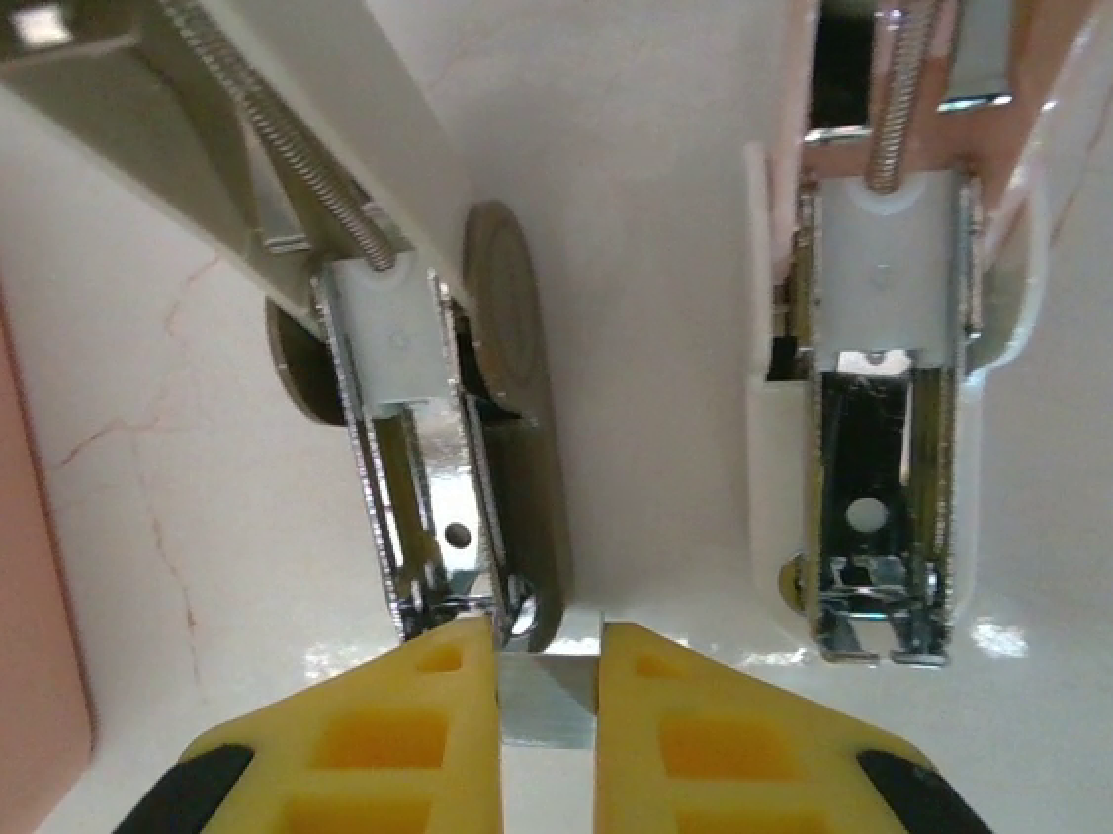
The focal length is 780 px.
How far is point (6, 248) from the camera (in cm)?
12.5
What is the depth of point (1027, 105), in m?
0.06
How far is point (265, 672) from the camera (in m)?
0.13
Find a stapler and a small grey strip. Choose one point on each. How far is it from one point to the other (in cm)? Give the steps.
Stapler: pixel (398, 378), depth ≈ 9.1 cm
Small grey strip: pixel (550, 702), depth ≈ 9.6 cm
Gap in the image plane ≈ 4.4 cm
Depth gap = 9.6 − 9.1 = 0.5 cm
Distance = √(gap in the image plane² + depth gap²) = √(4.4² + 0.5²) = 4.4 cm
